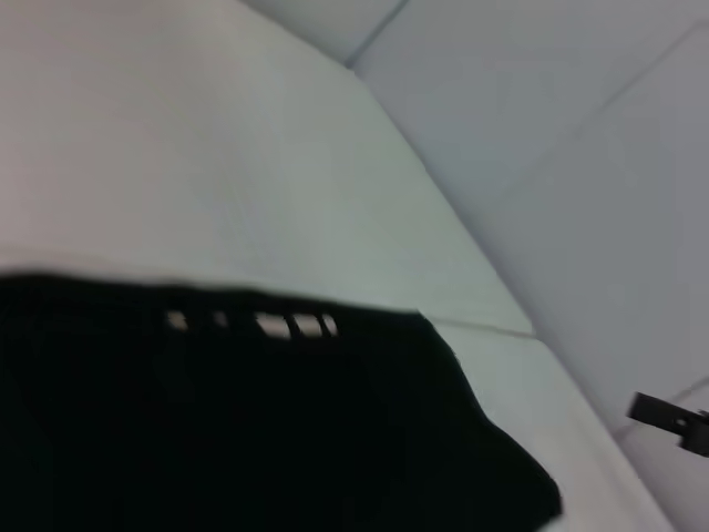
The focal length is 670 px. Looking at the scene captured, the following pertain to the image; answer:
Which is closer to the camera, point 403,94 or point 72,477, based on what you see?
point 72,477

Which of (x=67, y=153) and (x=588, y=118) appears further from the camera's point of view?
(x=588, y=118)

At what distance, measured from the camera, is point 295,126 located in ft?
2.522

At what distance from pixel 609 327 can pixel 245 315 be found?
0.598 m

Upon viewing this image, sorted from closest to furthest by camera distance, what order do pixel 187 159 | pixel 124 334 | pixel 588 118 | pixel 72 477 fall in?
pixel 72 477
pixel 124 334
pixel 187 159
pixel 588 118

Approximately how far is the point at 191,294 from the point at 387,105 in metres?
0.764

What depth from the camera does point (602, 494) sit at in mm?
720

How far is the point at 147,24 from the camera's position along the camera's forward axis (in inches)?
26.15

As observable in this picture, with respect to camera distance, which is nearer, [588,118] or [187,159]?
[187,159]

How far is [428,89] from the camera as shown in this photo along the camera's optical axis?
3.518ft

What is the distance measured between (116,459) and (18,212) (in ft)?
0.507

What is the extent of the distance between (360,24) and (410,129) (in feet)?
0.623

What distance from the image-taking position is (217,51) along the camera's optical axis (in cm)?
75.3

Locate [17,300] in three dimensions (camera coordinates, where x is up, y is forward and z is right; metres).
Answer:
(-0.015, 0.328, -0.158)

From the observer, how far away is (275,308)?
1.594ft

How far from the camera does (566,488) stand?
665 mm

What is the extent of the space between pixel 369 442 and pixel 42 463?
0.222 m

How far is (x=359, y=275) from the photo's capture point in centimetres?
63.0

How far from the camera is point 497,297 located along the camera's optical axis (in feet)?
2.958

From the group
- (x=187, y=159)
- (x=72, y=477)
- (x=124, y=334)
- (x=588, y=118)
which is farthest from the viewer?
(x=588, y=118)

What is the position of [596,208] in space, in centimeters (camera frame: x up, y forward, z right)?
(8.1, 90.7, 33.3)

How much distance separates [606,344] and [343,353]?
20.09 inches

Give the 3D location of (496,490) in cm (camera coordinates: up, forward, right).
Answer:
(-17.3, 53.2, 11.7)
